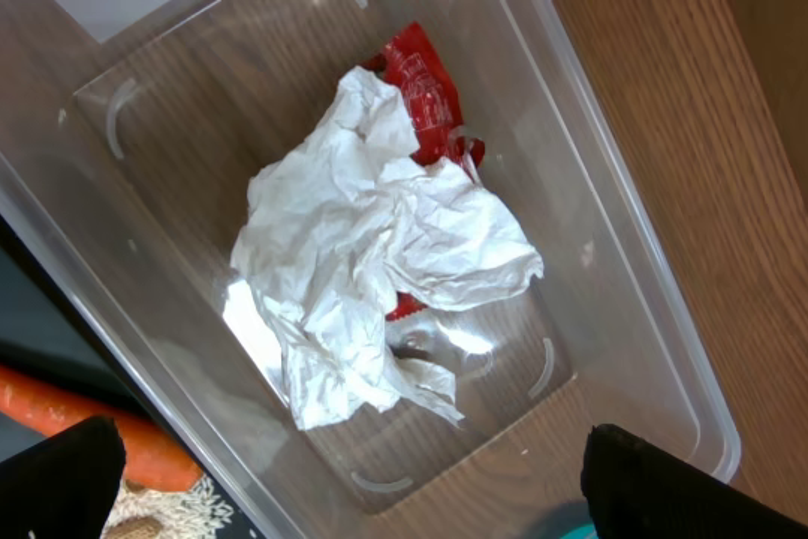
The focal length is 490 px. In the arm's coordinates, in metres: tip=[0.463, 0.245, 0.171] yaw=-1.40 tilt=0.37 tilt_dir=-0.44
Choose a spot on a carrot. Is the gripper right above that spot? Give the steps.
Carrot: pixel (35, 403)
Going straight down, the gripper lands at: (291, 297)
Gap right in the image ~ -0.120 m
Gap up in the image ~ -0.050 m
Image right, in the arm's axes = (cos(yaw), sin(yaw)) = (cos(-1.40), sin(-1.40)) = (0.170, -0.985)
Image up, in the arm's axes = (-sin(yaw), cos(yaw)) = (0.985, 0.170)
Move = gap right * image right + gap up * image up = -0.120 * (0.170, -0.985) + (-0.050) * (0.985, 0.170) = (-0.070, 0.110) m
Target = tip + move = (0.463, 0.245) + (-0.070, 0.110) = (0.393, 0.355) m
Distance to move = sqrt((-0.070)**2 + 0.110**2) = 0.130 m
Lined up (within 0.02 m)? 0.130 >= 0.02, so no
